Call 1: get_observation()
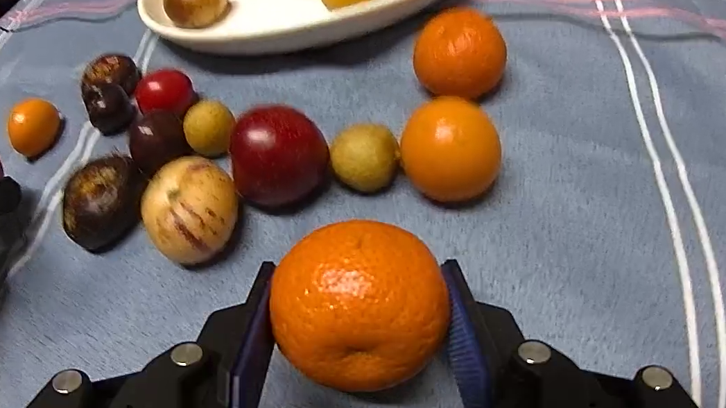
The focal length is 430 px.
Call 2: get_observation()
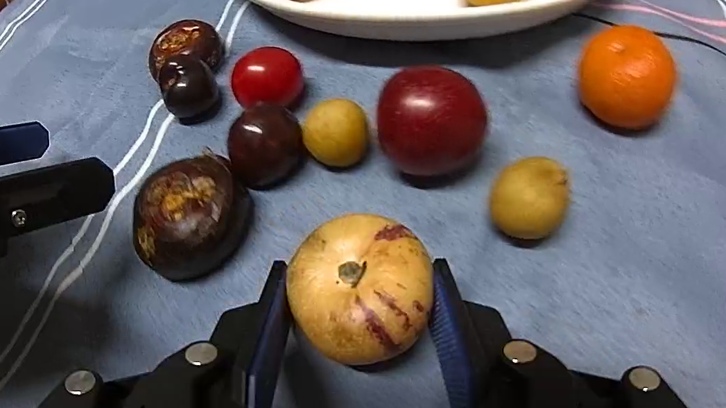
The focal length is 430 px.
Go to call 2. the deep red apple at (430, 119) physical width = 0.036 m
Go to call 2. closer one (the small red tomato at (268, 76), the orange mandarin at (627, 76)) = the orange mandarin
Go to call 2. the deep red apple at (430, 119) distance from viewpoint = 0.130 m
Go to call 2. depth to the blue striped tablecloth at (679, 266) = 0.115 m
